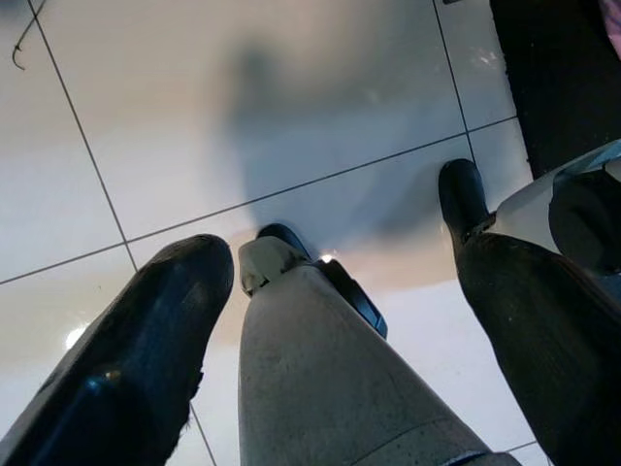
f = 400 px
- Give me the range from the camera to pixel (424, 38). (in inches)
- 23.5 in
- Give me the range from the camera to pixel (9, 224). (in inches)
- 22.8 in
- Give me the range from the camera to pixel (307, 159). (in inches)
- 23.6 in
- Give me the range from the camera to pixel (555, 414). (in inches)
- 2.7 in
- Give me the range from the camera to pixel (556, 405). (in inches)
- 2.7 in
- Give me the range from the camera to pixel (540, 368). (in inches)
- 2.8 in
